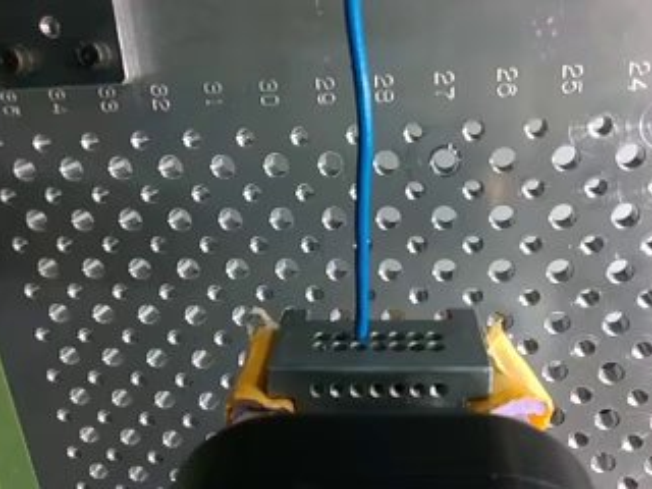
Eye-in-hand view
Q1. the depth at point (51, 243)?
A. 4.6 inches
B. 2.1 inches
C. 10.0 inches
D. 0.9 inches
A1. C

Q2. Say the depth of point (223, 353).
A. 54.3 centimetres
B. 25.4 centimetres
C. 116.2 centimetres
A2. B

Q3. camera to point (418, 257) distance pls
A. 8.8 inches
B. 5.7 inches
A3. A

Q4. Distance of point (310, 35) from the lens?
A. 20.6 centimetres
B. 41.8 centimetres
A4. A

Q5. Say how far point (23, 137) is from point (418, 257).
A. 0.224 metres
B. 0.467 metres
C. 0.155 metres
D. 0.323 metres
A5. C

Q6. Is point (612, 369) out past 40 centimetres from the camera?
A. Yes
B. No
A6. B

